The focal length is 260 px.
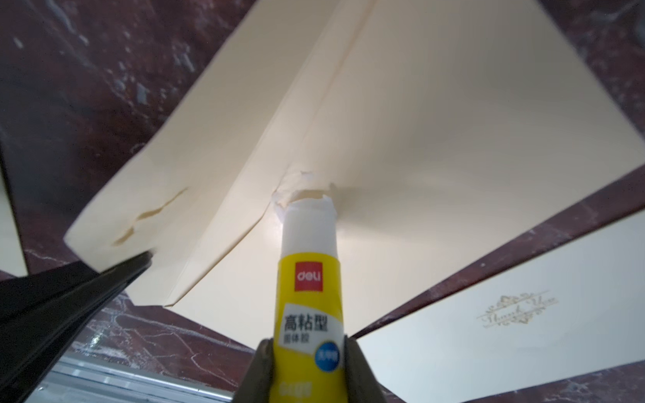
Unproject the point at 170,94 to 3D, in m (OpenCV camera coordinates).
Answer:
(-0.057, -0.037, 0.094)

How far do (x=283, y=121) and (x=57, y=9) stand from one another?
0.08 metres

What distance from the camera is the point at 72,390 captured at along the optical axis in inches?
10.65

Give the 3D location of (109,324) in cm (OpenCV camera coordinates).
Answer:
(-16.9, 9.2, 19.5)

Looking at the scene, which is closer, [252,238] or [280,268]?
[280,268]

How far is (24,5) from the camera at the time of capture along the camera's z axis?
8.0cm

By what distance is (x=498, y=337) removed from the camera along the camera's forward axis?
15.8 centimetres

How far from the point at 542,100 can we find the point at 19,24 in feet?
0.58

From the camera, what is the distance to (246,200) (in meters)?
0.12

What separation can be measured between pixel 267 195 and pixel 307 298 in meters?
0.05

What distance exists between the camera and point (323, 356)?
80 mm

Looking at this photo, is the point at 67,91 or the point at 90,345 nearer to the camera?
the point at 67,91

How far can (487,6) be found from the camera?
7.5cm

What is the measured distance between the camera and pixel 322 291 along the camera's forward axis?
0.09 m

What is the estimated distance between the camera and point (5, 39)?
86 mm

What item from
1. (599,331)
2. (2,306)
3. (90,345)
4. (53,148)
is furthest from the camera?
(90,345)

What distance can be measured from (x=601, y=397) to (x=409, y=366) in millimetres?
131

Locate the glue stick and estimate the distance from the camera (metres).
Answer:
(309,297), 0.088 metres
